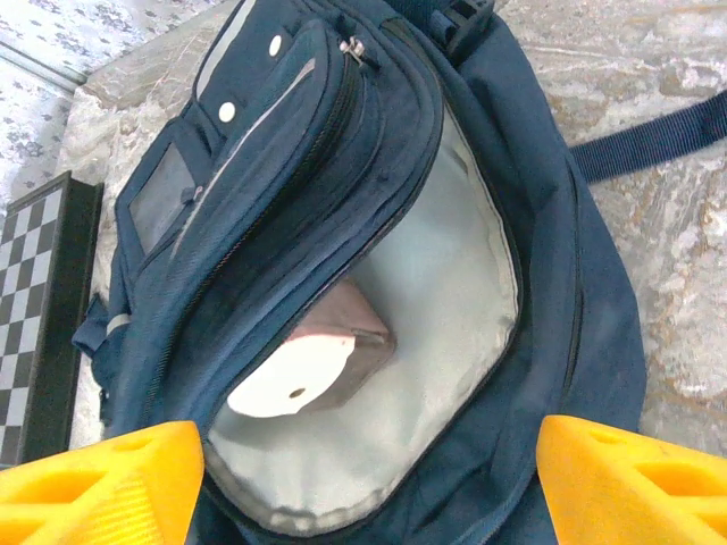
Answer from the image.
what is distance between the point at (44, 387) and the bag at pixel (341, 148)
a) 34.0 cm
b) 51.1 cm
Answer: b
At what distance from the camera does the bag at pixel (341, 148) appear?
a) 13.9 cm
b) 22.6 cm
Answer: a
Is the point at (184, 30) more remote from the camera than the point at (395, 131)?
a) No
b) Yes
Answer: b
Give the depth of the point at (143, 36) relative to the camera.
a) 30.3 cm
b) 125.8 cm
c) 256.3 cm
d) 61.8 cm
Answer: d
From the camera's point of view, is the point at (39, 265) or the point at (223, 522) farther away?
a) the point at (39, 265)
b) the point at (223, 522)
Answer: a
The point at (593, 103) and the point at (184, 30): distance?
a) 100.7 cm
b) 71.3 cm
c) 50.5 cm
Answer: c
